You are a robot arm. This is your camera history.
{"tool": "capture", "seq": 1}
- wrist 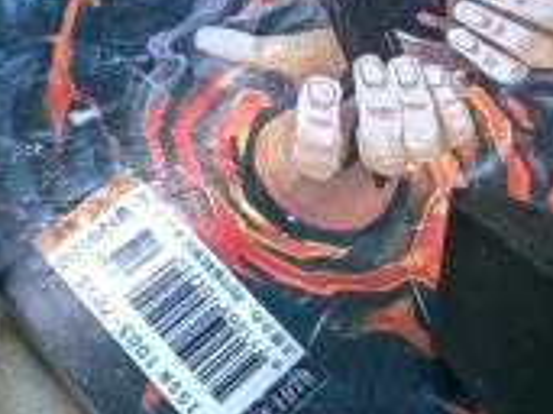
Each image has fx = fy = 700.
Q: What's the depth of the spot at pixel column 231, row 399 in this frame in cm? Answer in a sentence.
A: Measured from the camera, the spot at pixel column 231, row 399 is 14.2 cm away.
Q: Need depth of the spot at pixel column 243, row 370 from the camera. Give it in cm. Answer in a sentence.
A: The spot at pixel column 243, row 370 appears at a camera distance of 14.1 cm.
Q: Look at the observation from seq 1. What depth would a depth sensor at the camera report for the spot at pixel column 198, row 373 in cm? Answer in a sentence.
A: Looking through the camera, the spot at pixel column 198, row 373 is about 13.8 cm away.
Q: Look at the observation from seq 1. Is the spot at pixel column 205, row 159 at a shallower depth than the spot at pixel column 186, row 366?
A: nope
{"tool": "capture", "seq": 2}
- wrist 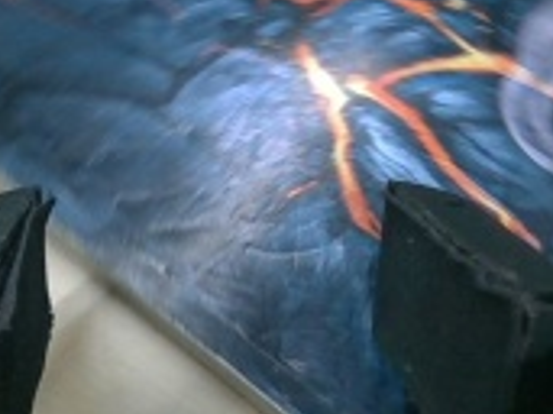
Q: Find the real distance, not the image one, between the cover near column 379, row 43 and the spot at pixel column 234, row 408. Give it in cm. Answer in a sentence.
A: The cover near column 379, row 43 and the spot at pixel column 234, row 408 sit about 7.0 cm from each other.
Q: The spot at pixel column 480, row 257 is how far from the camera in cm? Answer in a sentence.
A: The spot at pixel column 480, row 257 appears at a camera distance of 8.1 cm.
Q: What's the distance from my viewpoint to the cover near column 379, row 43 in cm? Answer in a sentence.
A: Measured from the camera, the cover near column 379, row 43 is 13.2 cm away.
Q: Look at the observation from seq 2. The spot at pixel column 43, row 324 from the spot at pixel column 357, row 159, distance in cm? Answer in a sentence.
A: The estimated distance from the spot at pixel column 357, row 159 to the spot at pixel column 43, row 324 is 5.7 cm.
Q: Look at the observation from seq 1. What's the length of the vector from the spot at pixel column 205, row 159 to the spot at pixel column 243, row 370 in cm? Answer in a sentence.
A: The spot at pixel column 205, row 159 and the spot at pixel column 243, row 370 are 5.1 cm apart.
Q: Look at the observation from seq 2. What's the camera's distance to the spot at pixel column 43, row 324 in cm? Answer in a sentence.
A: The camera sees the spot at pixel column 43, row 324 at a depth of 8.7 cm.
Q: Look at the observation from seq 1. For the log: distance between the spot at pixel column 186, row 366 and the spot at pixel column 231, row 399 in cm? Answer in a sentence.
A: distance from the spot at pixel column 186, row 366 to the spot at pixel column 231, row 399 is roughly 1.2 cm
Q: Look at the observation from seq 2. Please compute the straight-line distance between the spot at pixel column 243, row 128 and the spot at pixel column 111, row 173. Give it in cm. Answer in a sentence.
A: The segment joining the spot at pixel column 243, row 128 and the spot at pixel column 111, row 173 has a length of 2.4 cm.
